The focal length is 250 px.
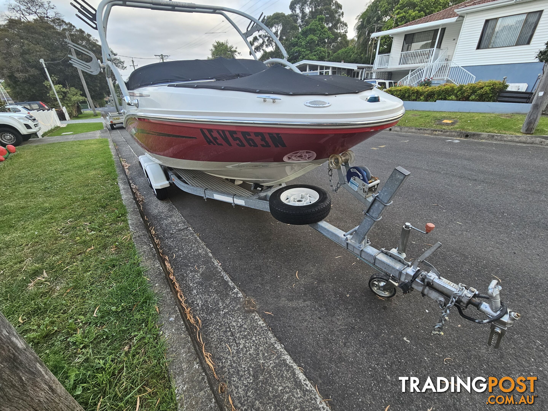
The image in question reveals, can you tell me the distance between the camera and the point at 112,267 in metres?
2.23

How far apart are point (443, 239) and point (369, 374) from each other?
1772mm

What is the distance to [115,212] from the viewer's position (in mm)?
3184

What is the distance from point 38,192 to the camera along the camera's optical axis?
12.8 feet

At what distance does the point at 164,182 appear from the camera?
359 centimetres

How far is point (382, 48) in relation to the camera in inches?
996

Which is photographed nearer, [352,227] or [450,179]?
[352,227]

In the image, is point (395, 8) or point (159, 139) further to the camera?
point (395, 8)

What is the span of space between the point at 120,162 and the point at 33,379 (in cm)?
597

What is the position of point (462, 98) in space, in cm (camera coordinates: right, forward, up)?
(705, 918, 402)

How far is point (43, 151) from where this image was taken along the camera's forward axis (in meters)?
7.00

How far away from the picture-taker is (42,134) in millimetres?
10453

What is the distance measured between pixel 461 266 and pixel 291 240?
1.58 metres

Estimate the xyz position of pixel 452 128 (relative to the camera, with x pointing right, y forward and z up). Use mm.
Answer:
(5291, 7285, 2286)

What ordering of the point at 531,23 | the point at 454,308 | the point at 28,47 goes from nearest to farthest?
the point at 454,308 → the point at 531,23 → the point at 28,47

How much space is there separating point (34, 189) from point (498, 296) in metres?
5.84

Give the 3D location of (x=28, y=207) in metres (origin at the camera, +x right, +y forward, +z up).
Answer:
(-3.37, 3.38, -0.03)

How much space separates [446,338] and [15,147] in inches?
425

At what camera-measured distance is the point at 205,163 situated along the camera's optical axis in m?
2.72

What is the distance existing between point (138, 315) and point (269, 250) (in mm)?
1289

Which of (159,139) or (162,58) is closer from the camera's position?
(159,139)

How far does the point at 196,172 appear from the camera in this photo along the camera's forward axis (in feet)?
12.1

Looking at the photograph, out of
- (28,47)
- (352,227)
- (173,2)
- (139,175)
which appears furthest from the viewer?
(28,47)
